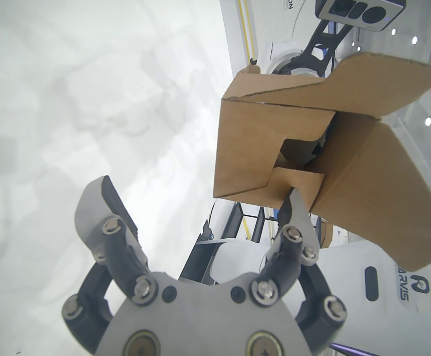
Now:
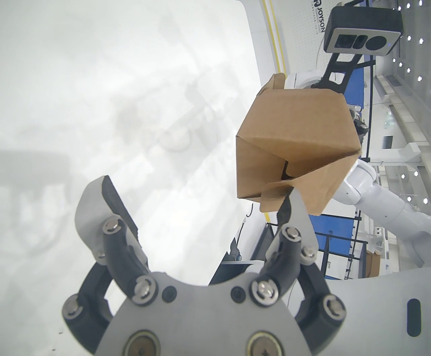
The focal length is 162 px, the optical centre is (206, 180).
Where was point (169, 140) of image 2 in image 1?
[125, 119]
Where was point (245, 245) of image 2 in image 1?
[217, 224]
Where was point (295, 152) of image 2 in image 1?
moved
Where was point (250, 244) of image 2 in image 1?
[221, 222]
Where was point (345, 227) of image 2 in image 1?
hidden
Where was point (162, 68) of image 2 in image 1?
[110, 28]
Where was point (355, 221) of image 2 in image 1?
hidden
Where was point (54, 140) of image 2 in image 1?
out of view
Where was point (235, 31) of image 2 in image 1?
out of view
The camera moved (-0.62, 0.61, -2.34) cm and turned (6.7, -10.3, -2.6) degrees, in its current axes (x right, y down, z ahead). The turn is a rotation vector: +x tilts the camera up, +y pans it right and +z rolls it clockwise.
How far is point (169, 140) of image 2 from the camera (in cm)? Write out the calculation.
In image 1: (125, 119)
Lens distortion: small
Without the rotation = (125, 119) rotated by (-6.7, 10.3, 2.6) degrees = (163, 140)
Disparity in x = 163 − 169 = -6 px, too small to triangulate
Estimated depth ≈ 29.3 cm
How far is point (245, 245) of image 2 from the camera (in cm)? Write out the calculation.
In image 1: (217, 224)
Lens distortion: small
Without the rotation = (217, 224) rotated by (-6.7, 10.3, 2.6) degrees = (245, 248)
Disparity in y = 248 − 245 = 3 px, too small to triangulate
Estimated depth ≈ 182.4 cm
